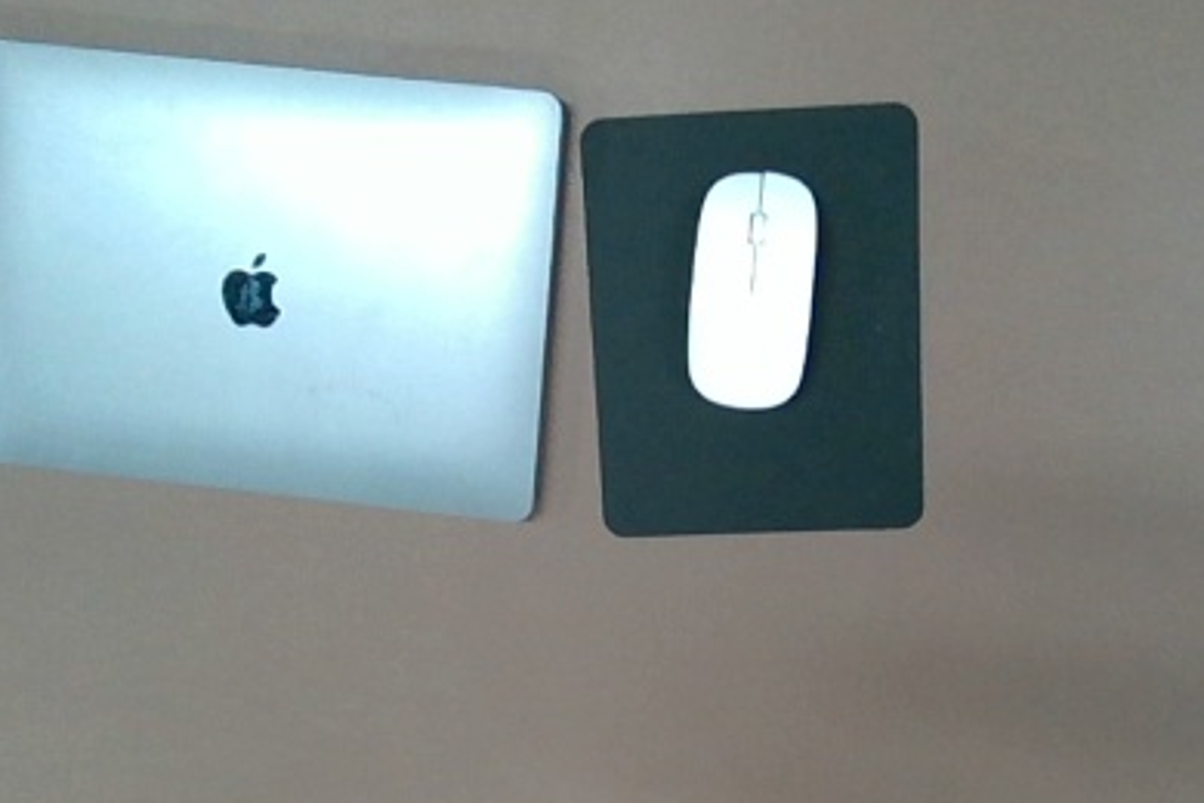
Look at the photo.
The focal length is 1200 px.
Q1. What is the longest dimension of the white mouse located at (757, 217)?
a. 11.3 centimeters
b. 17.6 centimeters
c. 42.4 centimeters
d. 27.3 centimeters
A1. a.

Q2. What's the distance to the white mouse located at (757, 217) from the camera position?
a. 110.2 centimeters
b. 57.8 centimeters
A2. b.

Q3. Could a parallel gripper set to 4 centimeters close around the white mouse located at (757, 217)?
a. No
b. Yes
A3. a.

